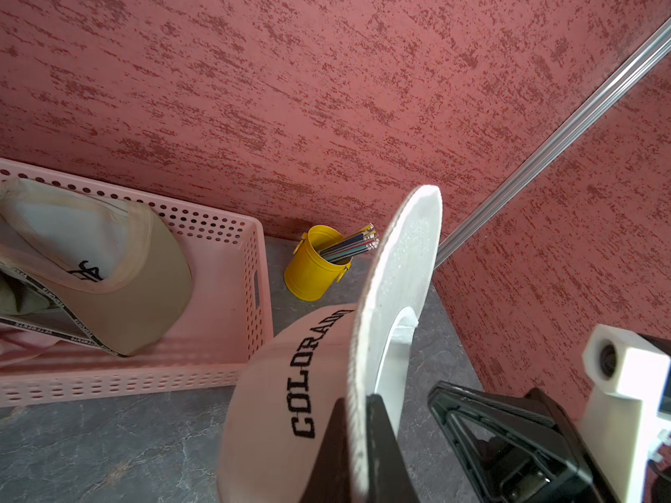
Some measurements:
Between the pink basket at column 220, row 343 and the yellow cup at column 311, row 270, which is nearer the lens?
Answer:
That's the pink basket.
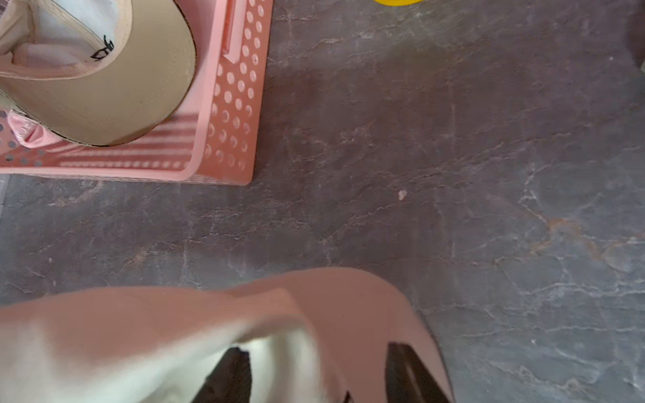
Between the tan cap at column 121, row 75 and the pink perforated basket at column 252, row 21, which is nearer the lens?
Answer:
That's the pink perforated basket.
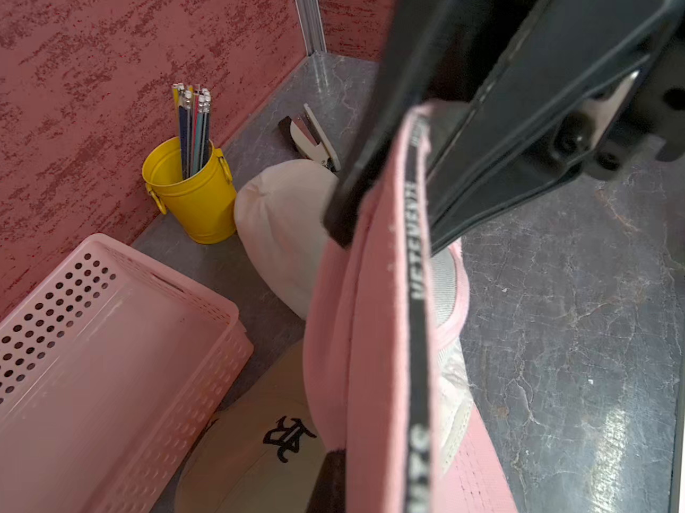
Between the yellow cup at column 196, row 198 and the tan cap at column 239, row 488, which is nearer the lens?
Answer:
That's the tan cap.
